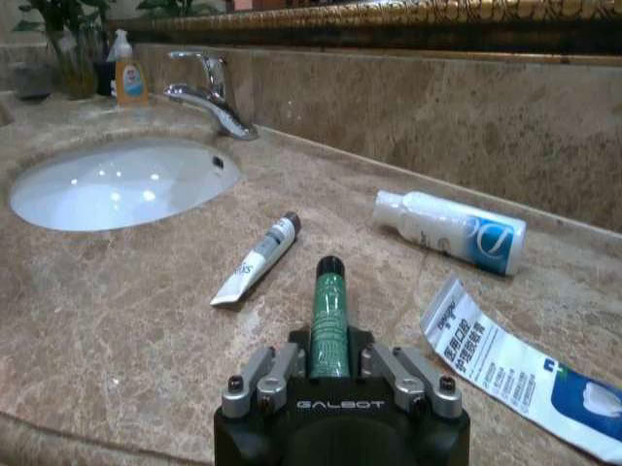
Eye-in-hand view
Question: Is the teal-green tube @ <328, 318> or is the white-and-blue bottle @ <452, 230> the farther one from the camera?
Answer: the white-and-blue bottle

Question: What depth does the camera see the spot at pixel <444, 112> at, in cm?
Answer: 42.7cm

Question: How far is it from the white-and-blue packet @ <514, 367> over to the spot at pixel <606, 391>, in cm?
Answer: 4.5cm

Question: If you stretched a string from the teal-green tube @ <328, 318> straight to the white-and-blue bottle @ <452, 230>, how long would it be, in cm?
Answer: 15.1cm

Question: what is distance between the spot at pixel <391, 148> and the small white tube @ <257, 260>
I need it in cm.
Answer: 30.1cm

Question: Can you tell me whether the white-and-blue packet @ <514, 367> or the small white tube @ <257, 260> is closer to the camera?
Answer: the white-and-blue packet

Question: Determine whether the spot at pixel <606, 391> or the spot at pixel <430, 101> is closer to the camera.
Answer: the spot at pixel <606, 391>

